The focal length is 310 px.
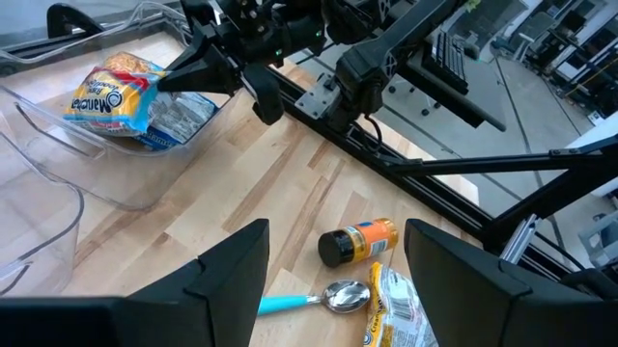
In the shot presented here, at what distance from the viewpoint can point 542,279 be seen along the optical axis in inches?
2.58

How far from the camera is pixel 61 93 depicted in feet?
1.28

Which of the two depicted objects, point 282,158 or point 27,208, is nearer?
point 27,208

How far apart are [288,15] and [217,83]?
113mm

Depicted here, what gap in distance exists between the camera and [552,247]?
2.187ft

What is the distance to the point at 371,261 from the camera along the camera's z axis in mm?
438

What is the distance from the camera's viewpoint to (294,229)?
0.42 m

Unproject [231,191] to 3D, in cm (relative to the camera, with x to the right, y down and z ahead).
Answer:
(-10.6, 2.0, 41.1)

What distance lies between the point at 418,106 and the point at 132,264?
10.222ft

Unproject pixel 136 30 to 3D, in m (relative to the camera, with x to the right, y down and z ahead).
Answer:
(-0.289, -0.242, 0.512)

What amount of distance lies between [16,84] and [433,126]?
9.720 feet

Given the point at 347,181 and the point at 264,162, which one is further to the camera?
the point at 347,181

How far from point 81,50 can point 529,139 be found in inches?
157.79

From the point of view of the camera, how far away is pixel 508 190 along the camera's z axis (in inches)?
108.41

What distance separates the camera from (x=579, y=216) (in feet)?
9.28

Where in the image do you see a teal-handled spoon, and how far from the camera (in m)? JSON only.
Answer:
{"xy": [324, 300], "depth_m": 0.366}

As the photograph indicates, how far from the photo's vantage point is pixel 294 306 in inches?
13.39

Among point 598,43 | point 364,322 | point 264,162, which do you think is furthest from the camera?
point 598,43
